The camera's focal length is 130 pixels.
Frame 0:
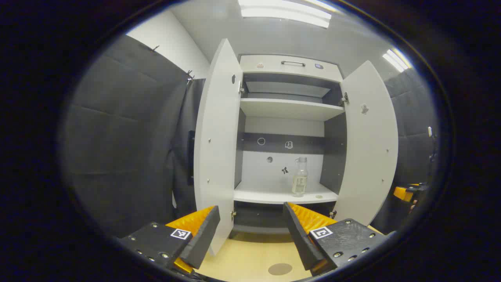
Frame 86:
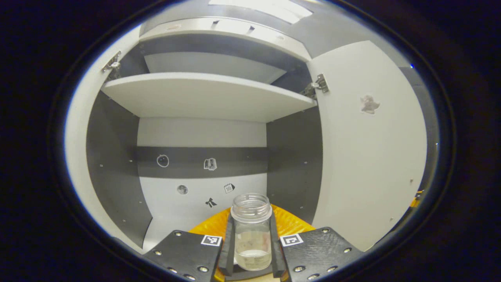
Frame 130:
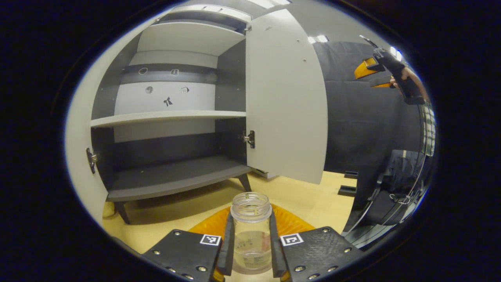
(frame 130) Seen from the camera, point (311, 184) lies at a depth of 514 mm.
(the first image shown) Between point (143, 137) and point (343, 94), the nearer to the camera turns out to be point (343, 94).
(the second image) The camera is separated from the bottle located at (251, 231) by 86 mm.
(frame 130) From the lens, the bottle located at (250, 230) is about 86 mm away.
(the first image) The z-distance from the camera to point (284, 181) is 708 mm.
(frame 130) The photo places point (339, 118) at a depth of 750 mm.
